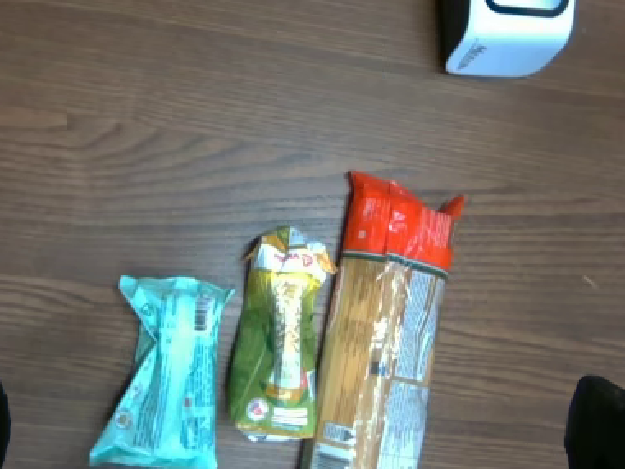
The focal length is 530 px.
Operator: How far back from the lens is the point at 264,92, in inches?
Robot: 16.8
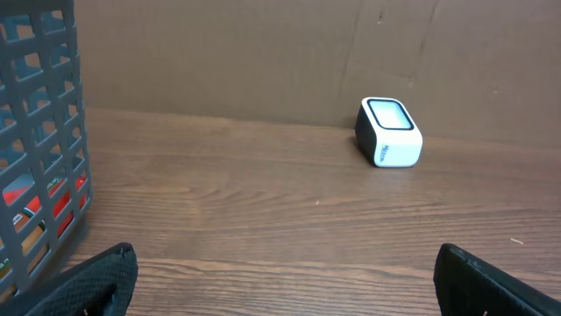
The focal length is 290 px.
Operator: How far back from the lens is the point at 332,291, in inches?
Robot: 11.0
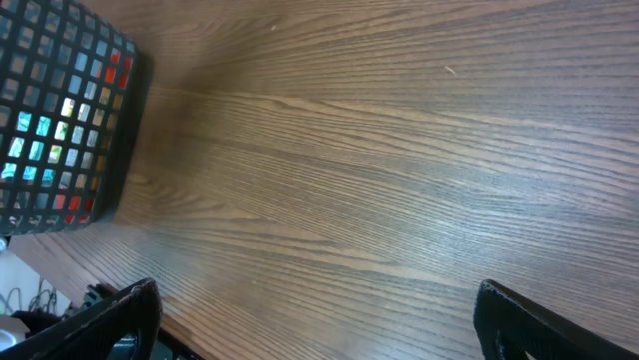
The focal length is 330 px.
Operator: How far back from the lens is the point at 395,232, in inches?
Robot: 13.5
